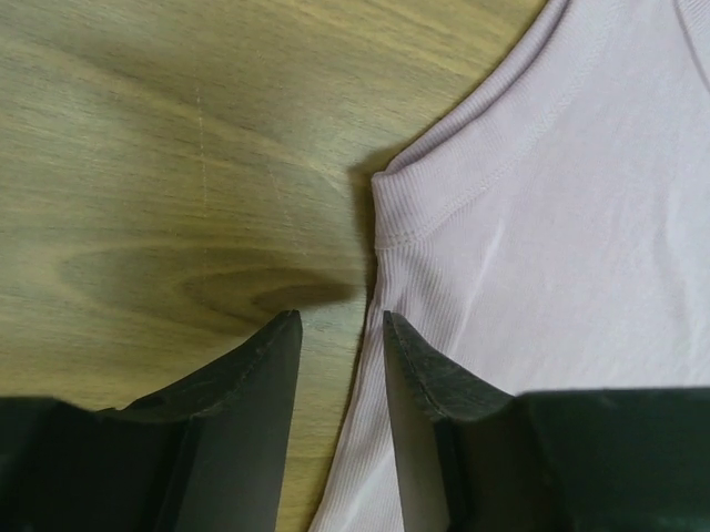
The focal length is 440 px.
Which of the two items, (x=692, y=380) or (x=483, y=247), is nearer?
(x=483, y=247)

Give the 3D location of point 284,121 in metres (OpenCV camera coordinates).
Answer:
(-0.023, -0.046, 0.133)

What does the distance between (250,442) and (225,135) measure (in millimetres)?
90

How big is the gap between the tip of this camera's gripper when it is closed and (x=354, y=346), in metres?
0.025

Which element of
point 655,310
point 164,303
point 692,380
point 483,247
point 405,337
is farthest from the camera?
point 692,380

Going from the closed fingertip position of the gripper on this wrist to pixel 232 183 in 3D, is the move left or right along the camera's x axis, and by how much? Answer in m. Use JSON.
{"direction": "left", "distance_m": 0.033}

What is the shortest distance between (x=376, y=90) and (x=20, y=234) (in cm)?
11.2

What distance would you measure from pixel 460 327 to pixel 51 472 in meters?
0.167

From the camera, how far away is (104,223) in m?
0.125

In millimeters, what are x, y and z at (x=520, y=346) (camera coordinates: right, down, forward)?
(76, 35, 202)

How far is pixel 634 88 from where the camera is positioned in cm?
17.3

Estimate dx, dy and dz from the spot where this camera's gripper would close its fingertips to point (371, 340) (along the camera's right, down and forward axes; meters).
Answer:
(0.011, 0.011, 0.022)

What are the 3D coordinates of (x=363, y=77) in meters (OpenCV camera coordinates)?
(0.002, -0.062, 0.137)

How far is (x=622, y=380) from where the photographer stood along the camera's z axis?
24.0 cm

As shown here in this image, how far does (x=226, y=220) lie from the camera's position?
0.137 metres

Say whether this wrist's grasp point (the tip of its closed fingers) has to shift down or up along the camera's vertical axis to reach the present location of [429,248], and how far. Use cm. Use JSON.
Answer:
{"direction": "up", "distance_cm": 2.5}

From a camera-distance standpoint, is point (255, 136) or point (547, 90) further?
point (547, 90)

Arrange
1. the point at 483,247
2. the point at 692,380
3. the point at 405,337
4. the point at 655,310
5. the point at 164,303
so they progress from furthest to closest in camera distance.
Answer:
the point at 692,380
the point at 655,310
the point at 483,247
the point at 164,303
the point at 405,337

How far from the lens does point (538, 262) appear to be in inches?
7.41

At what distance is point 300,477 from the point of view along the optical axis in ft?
0.602

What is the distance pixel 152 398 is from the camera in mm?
76

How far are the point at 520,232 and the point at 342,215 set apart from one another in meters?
0.078

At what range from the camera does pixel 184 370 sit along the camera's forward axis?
149mm

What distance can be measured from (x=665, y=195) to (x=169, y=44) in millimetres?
213

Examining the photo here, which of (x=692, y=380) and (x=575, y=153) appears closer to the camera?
(x=575, y=153)

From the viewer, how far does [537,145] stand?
0.166 m

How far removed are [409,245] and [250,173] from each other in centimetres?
6.2
